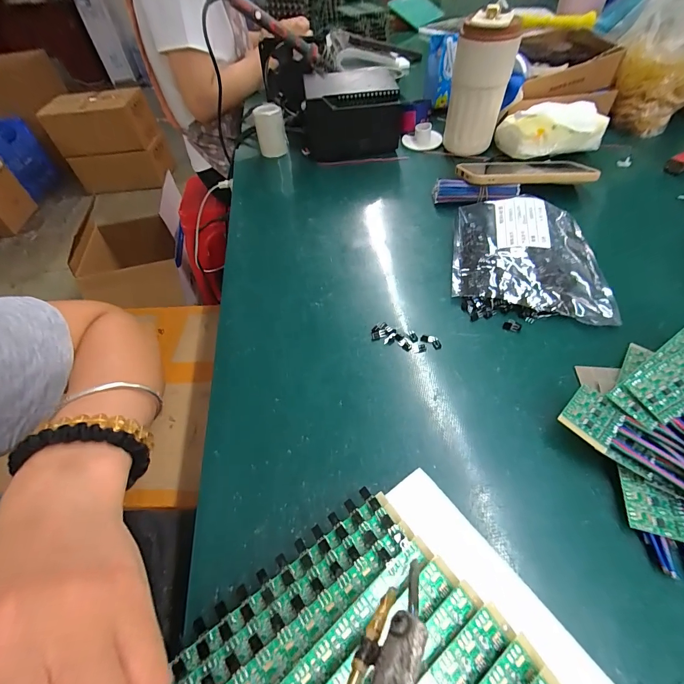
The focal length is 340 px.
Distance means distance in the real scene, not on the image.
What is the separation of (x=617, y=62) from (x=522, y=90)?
16.9cm

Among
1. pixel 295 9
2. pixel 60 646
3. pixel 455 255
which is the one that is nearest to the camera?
pixel 60 646

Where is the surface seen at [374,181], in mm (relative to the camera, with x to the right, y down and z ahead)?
(49, -242, 515)

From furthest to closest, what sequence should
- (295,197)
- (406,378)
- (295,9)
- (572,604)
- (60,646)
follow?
(295,9) → (295,197) → (406,378) → (572,604) → (60,646)

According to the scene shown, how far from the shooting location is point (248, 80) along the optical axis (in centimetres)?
83.3

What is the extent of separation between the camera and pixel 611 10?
61.1cm

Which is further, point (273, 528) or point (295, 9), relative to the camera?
point (295, 9)

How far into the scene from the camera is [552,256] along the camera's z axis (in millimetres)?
373

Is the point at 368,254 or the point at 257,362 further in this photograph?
the point at 368,254

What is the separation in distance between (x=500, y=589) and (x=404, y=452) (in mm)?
93

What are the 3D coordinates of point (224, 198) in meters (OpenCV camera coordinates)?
(-0.335, -0.410, 0.977)

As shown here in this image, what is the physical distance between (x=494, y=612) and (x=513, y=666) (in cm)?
1.9

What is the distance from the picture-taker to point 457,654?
0.154m

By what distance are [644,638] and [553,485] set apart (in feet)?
0.263

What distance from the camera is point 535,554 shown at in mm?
208

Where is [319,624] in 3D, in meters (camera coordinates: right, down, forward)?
(-0.011, 0.141, 0.171)

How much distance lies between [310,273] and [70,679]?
34.1cm

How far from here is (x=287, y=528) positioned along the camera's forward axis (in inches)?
8.69

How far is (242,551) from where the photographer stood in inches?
8.40

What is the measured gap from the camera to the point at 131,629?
0.116 metres

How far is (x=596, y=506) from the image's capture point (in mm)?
222

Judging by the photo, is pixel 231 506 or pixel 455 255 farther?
pixel 455 255

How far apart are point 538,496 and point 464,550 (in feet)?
0.226
